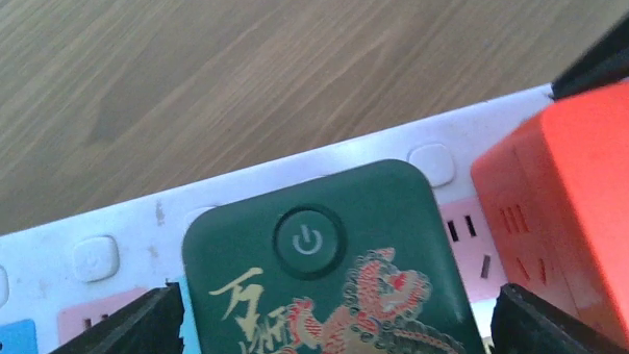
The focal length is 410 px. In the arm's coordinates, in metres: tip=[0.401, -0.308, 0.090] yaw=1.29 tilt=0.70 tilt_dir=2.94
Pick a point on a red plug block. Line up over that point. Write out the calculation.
Red plug block: pixel (573, 186)
Going straight down, the gripper lands at: (334, 312)
Error right in the picture ≈ 0.050 m
Error up in the picture ≈ 0.026 m
Picture right, in the arm's axes = (cos(yaw), sin(yaw)) = (cos(1.29), sin(1.29)) = (0.277, 0.961)
Picture up, in the arm's axes = (-sin(yaw), cos(yaw)) = (-0.961, 0.277)
Move = error right * picture right + error up * picture up = 0.050 * (0.277, 0.961) + 0.026 * (-0.961, 0.277) = (-0.011, 0.055) m
Goal = tip + move = (0.401, -0.308) + (-0.011, 0.055) = (0.390, -0.253) m
Distance to move = sqrt((-0.011)^2 + 0.055^2) = 0.056 m
Lined up to begin with (within 0.02 m)? 0.056 >= 0.02, so no
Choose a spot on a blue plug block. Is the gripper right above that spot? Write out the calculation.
Blue plug block: pixel (17, 335)
Going straight down, the gripper lands at: (334, 312)
Error right in the picture ≈ -0.114 m
Error up in the picture ≈ -0.012 m
Picture right, in the arm's axes = (cos(yaw), sin(yaw)) = (cos(1.29), sin(1.29)) = (0.277, 0.961)
Picture up, in the arm's axes = (-sin(yaw), cos(yaw)) = (-0.961, 0.277)
Move = error right * picture right + error up * picture up = -0.114 * (0.277, 0.961) + (-0.012) * (-0.961, 0.277) = (-0.020, -0.113) m
Goal = tip + move = (0.401, -0.308) + (-0.020, -0.113) = (0.381, -0.421) m
Distance to move = sqrt((-0.020)^2 + (-0.113)^2) = 0.115 m
Lined up (within 0.02 m)? 0.115 >= 0.02, so no
